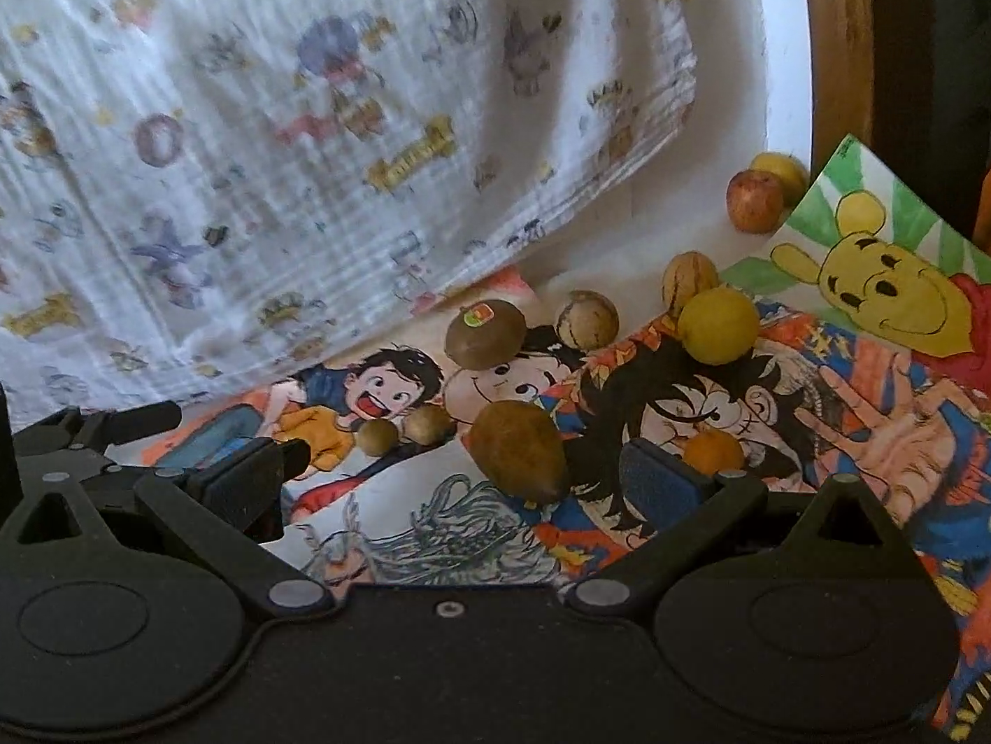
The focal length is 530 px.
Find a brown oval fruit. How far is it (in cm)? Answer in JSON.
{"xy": [519, 451], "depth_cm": 28.7}
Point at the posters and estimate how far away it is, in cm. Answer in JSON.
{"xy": [865, 395], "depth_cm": 26.7}
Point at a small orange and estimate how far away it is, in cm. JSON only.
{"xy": [713, 452], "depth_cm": 26.7}
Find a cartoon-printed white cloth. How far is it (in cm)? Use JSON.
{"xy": [236, 80], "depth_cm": 28.6}
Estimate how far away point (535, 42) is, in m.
0.365
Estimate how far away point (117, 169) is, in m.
0.286
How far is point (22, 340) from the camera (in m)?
0.312
